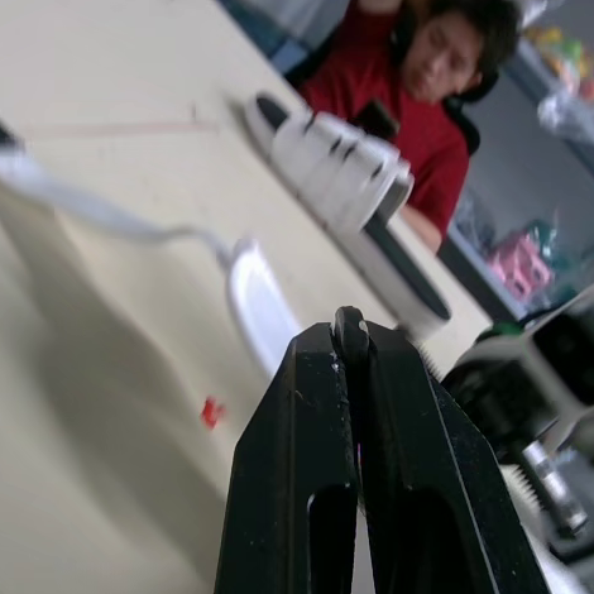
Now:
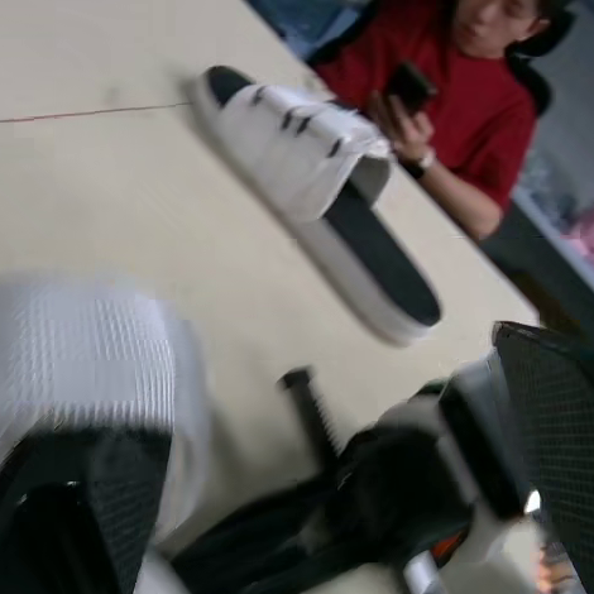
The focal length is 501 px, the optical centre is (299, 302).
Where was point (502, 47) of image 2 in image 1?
[444, 94]
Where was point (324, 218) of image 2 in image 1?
[363, 229]
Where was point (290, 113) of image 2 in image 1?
[338, 141]
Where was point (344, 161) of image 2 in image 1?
[381, 183]
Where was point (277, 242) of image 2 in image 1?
[326, 248]
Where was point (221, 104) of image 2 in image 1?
[275, 128]
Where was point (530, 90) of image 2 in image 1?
[464, 133]
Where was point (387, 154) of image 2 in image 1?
[407, 181]
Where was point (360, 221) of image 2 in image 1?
[383, 235]
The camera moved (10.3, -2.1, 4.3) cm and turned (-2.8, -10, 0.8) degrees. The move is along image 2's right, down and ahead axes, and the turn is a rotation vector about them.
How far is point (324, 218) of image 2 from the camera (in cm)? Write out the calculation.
Match in image 1: (363, 229)
Lens distortion: small
Without the rotation = (363, 229) rotated by (2.8, 10, -0.8) degrees = (455, 199)
Shift in x = 455 − 324 = 131 px
Pixels from centre = 455 − 299 = 156 px
Depth = (focal length × move right − pixels from centre × move ahead) ÷ shift = (501 × 10.3 − 156 × 4.3) ÷ 131 = (5160.3 − 670.8) ÷ 131 = 4489.5 ÷ 131 = 34.3 cm
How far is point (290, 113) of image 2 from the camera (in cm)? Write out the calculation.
Match in image 1: (338, 141)
Lens distortion: small
Without the rotation = (338, 141) rotated by (2.8, 10, -0.8) degrees = (427, 107)
Shift in x = 427 − 290 = 137 px
Pixels from centre = 427 − 299 = 128 px
Depth = (focal length × move right − pixels from centre × move ahead) ÷ shift = (501 × 10.3 − 128 × 4.3) ÷ 137 = (5160.3 − 550.4) ÷ 137 = 4609.9 ÷ 137 = 33.6 cm
